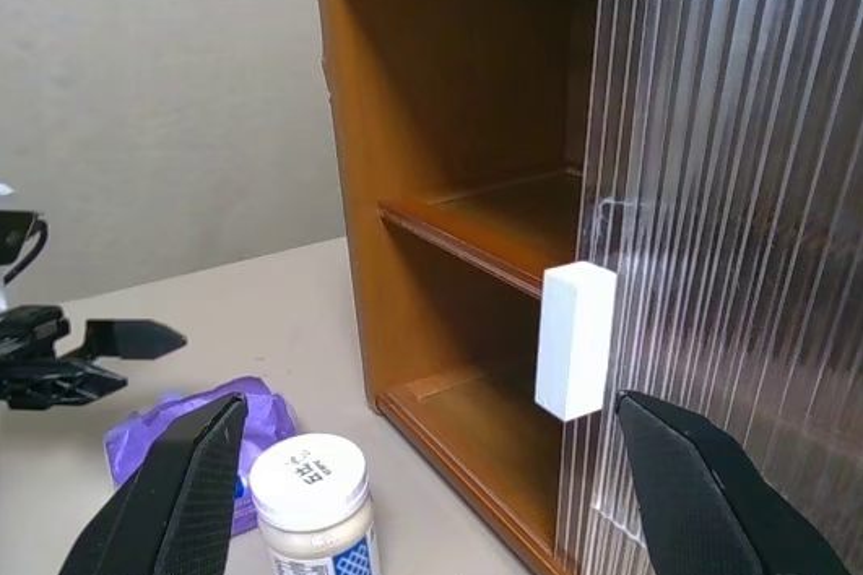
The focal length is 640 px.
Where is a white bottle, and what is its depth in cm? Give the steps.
Pixel: (311, 488)
Edges: (265, 539), (373, 521)
Span in pixels = √((373 - 265)² + (539 - 521)²) = 109 px
Physical span ≈ 4.6 cm
Depth = focal length · physical span / span in pixels = 640 · 4.6 / 109 = 27.0 cm
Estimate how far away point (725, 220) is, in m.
0.168
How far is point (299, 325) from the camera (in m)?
0.563
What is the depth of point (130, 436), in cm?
33.9
